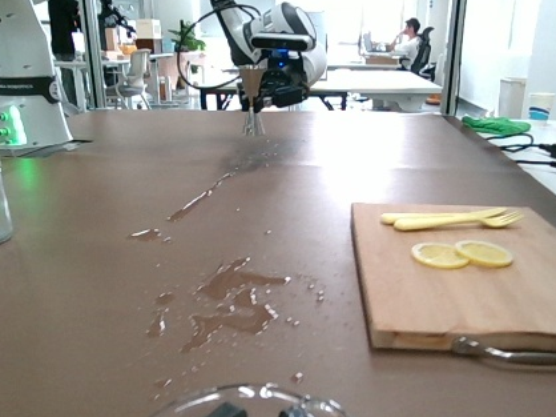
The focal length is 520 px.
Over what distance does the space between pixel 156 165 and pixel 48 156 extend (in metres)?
0.247

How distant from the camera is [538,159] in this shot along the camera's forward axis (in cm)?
104.7

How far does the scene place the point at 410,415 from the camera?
0.317 meters

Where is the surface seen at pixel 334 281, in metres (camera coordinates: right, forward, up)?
(0.056, 0.504, -0.073)

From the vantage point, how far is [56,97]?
3.664 feet

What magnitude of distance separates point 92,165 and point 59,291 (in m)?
0.539

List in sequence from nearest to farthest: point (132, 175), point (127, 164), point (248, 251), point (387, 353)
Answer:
1. point (387, 353)
2. point (248, 251)
3. point (132, 175)
4. point (127, 164)

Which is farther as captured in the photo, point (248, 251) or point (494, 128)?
point (494, 128)

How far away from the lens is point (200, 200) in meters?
0.765

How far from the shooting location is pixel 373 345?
0.388 meters

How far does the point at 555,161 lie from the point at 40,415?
104.2 cm

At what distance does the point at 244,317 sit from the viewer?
1.443 ft

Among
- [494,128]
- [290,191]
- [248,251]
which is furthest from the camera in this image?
[494,128]

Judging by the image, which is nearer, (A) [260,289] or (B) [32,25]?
(A) [260,289]

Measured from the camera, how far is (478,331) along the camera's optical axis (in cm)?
37.8

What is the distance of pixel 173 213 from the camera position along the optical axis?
0.712 m

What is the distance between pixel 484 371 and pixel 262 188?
1.716 ft

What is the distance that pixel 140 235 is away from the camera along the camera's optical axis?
0.633 meters

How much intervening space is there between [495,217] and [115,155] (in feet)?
2.526

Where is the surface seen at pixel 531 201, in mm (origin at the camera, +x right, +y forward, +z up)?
(380, 754, 10)

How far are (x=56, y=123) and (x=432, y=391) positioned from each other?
40.04 inches

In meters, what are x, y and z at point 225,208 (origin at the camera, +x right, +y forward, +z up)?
(-0.073, 0.731, -0.001)

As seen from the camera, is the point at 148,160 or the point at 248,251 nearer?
the point at 248,251
